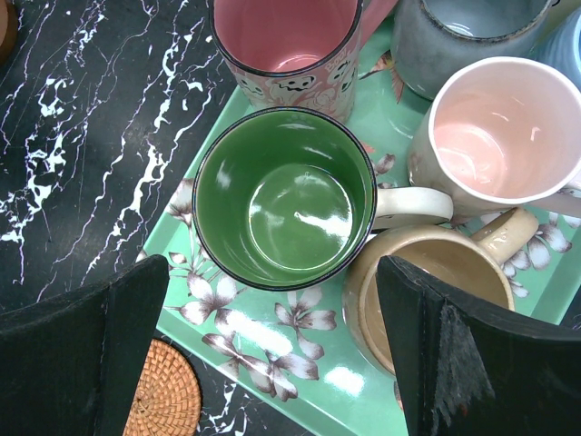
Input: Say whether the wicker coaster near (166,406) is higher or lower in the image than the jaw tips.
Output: lower
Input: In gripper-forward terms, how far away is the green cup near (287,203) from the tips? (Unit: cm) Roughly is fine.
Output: 11
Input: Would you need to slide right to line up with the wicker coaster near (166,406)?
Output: no
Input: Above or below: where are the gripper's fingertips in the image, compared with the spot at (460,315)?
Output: above
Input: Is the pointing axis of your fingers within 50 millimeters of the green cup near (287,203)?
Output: no
